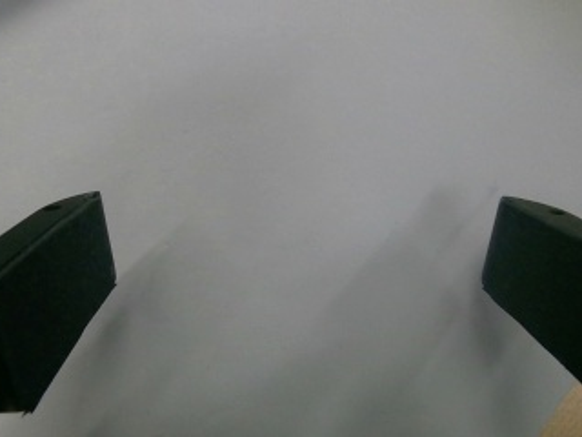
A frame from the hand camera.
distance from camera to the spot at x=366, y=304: 108 millimetres.
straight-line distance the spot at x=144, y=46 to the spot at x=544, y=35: 141 millimetres.
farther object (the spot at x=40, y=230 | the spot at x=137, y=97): The spot at x=137, y=97.
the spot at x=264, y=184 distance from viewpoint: 120 millimetres.
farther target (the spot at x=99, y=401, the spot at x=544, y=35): The spot at x=544, y=35.
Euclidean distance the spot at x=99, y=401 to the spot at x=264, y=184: 74 millimetres.
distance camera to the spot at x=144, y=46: 137 millimetres.
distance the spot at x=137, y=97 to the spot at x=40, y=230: 76 millimetres.
